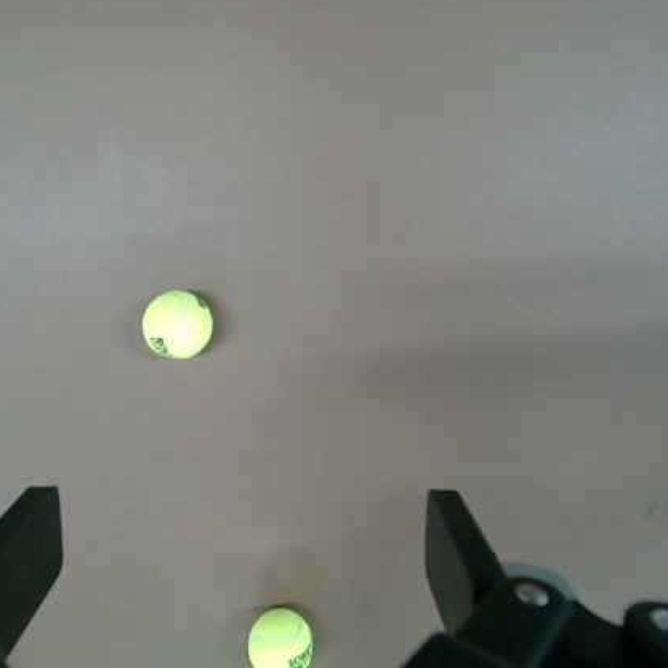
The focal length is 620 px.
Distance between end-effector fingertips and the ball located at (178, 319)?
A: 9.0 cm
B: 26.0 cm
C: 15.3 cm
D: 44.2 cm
D: 44.2 cm
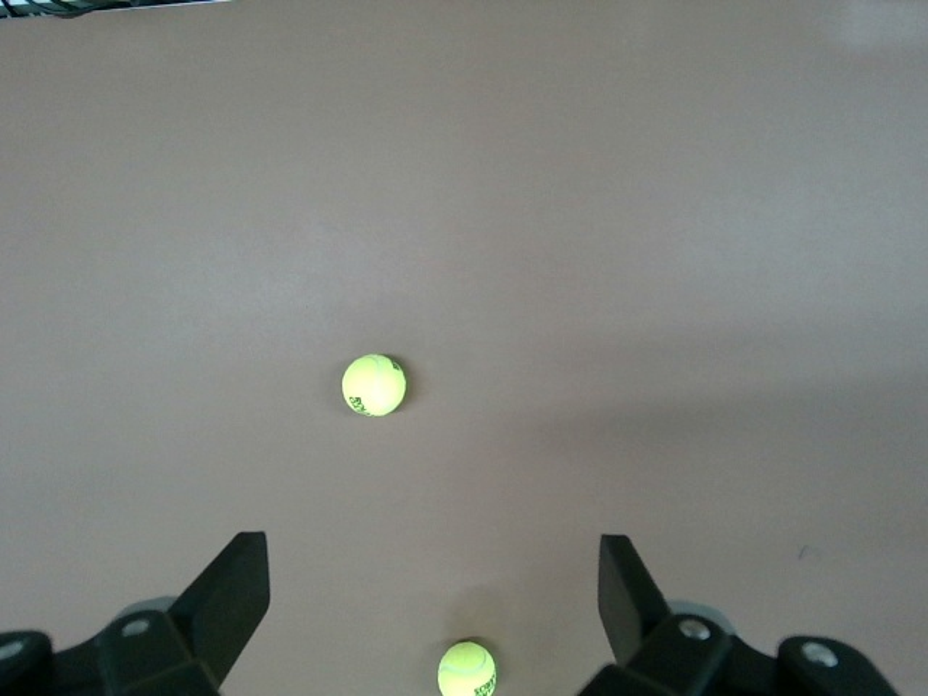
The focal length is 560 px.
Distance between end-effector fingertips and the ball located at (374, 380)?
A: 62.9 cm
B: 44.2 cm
B: 44.2 cm
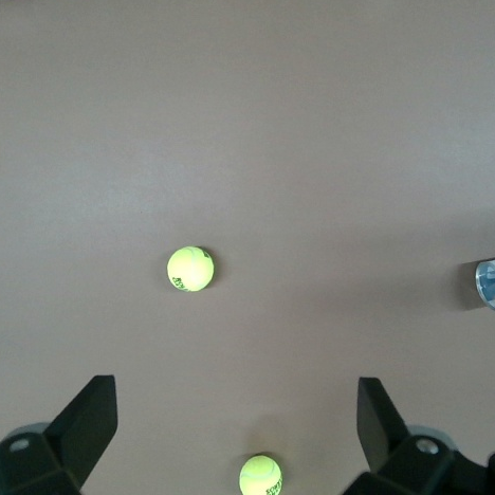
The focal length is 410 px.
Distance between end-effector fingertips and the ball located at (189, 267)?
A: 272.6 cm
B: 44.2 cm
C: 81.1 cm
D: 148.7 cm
B: 44.2 cm
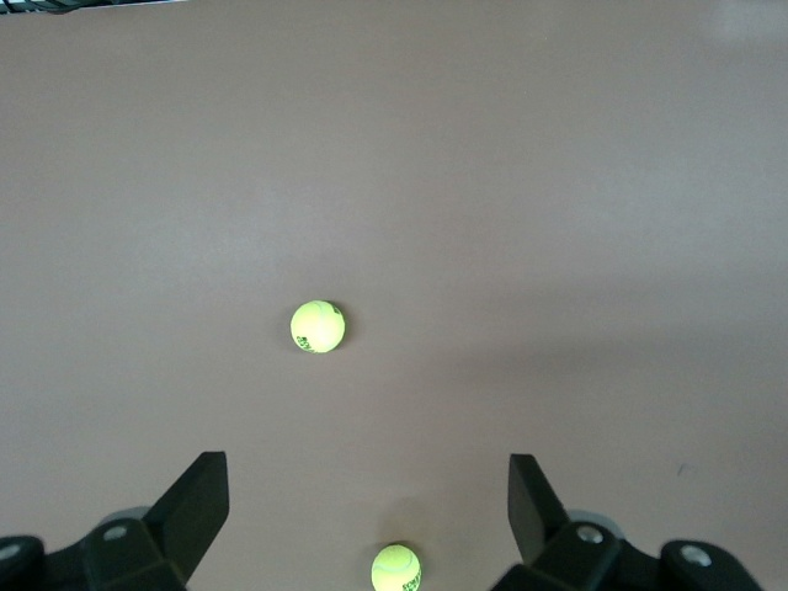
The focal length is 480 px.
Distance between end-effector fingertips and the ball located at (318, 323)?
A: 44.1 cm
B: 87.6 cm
A: 44.1 cm
